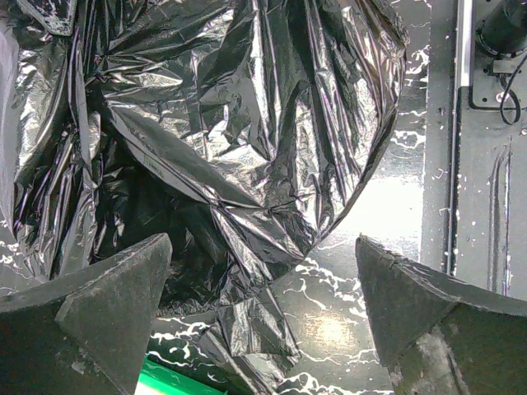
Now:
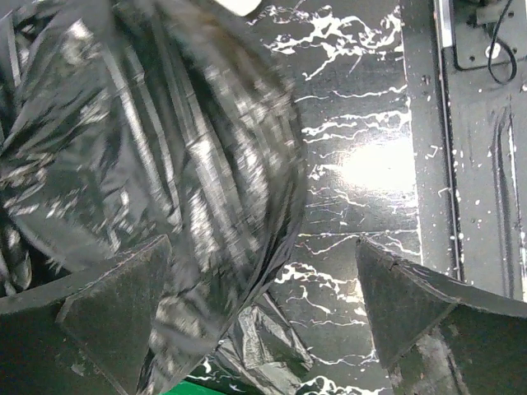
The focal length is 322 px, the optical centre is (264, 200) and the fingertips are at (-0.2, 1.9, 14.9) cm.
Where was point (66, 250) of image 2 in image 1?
[159, 149]
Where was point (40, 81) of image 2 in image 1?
out of view
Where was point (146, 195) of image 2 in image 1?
[249, 116]
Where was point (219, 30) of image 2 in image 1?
out of view
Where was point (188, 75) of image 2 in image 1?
[318, 12]
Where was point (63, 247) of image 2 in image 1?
[157, 146]
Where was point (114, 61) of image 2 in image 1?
out of view
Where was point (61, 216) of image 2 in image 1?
[156, 119]
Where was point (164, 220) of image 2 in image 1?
[260, 144]
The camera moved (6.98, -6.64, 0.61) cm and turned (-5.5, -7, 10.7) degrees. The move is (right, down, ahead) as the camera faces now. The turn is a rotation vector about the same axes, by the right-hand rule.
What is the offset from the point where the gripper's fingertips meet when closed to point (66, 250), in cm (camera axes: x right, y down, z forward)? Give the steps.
Match in image 1: (159, 149)
Lens distortion: small
Without the rotation = (159, 149) rotated by (5.5, 7, -10.7) degrees = (189, 136)
Shift in x = 189 - 66 = 123 px
Pixels from centre = 189 - 264 = -75 px
Depth = (focal length * move right - pixels from centre * move ahead) / shift = (322 * 6.98 - (-75) * 0.61) / 123 = (2247.56 - (-45.75)) / 123 = 2293.31 / 123 = 18.6 cm
Right of the camera ~ -11.6 cm
Down from the camera ~ 2.9 cm
Offset = (right, down, depth) - fingertips = (-11.6, 2.9, 18.6) - (-0.2, 1.9, 14.9) = (-11.4, 1.0, 3.7) cm
If I closed now, would that point be between the fingertips? no
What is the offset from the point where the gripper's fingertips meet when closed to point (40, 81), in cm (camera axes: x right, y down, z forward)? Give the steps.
Match in image 1: out of view, so can't triangulate
Estimated depth ~ 17.9 cm
Right of the camera ~ -12.6 cm
Down from the camera ~ -6.7 cm
Offset = (right, down, depth) - fingertips = (-12.6, -6.7, 17.9) - (-0.2, 1.9, 14.9) = (-12.4, -8.6, 3.0) cm
If I closed now, would that point be between the fingertips? no
